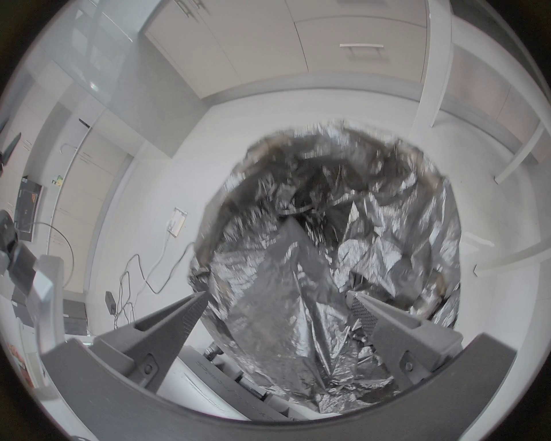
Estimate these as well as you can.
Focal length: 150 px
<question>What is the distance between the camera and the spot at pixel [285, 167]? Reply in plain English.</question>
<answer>Roughly 16.2 centimetres from the viewpoint.</answer>
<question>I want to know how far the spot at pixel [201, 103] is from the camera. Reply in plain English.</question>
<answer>I'd say 82.8 centimetres.</answer>
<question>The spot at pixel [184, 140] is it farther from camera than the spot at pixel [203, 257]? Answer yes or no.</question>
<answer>yes</answer>
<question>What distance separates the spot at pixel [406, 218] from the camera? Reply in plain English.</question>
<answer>The spot at pixel [406, 218] sits about 10.9 centimetres away.</answer>
